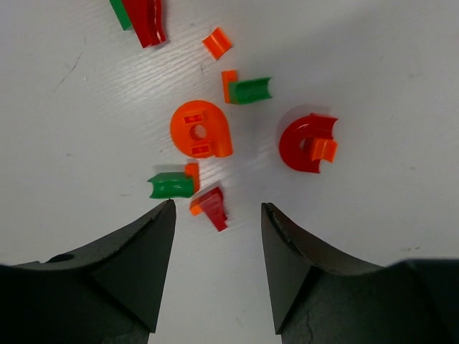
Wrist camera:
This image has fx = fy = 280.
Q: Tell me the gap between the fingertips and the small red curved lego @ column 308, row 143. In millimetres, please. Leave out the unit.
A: 104
